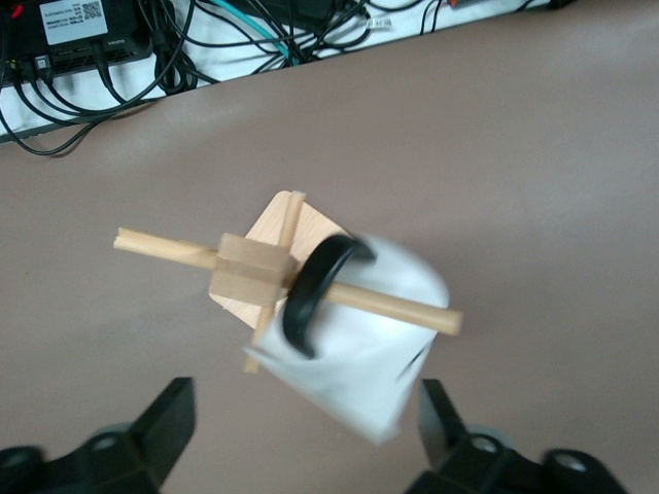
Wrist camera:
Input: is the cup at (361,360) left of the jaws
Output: nope
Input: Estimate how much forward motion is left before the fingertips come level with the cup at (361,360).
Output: Around 0.044 m to go.
